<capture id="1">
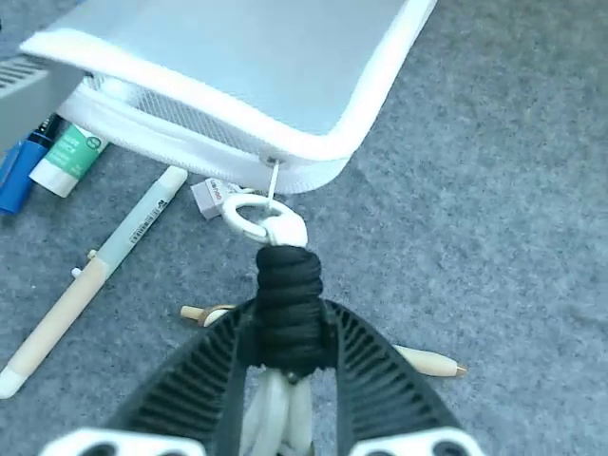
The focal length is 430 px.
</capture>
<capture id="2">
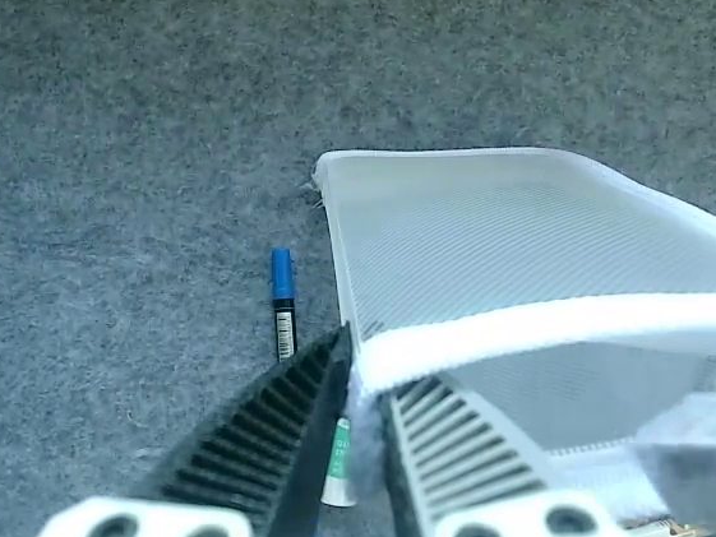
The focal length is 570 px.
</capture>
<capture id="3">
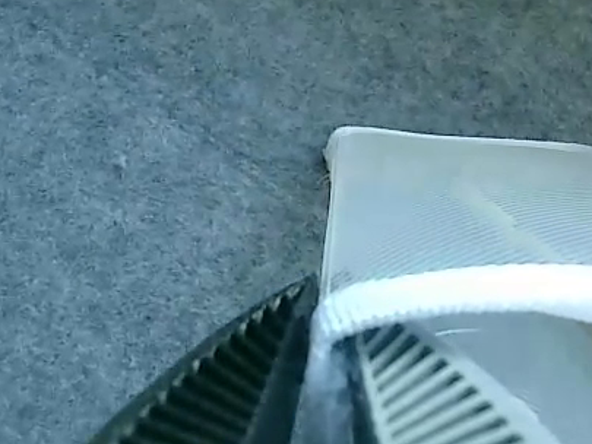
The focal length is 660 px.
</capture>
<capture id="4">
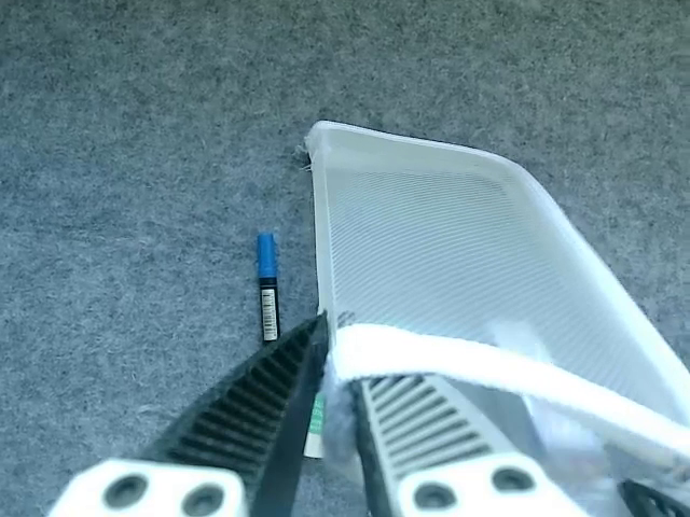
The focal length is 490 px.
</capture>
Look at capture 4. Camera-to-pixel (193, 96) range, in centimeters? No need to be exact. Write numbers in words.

twenty-nine centimetres

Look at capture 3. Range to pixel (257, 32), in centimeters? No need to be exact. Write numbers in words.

thirty-three centimetres

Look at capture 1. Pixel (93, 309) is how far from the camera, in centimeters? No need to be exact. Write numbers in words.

twenty-two centimetres

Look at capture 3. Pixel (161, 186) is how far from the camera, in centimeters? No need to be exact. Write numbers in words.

thirty-one centimetres

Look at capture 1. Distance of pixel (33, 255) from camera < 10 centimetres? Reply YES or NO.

NO

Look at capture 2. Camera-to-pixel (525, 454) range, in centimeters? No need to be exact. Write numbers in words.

nine centimetres

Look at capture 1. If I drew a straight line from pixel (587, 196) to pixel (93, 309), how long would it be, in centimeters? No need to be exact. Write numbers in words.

twenty-eight centimetres

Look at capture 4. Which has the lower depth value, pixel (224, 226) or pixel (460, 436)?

pixel (460, 436)

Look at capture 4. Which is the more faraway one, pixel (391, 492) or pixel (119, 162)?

pixel (119, 162)

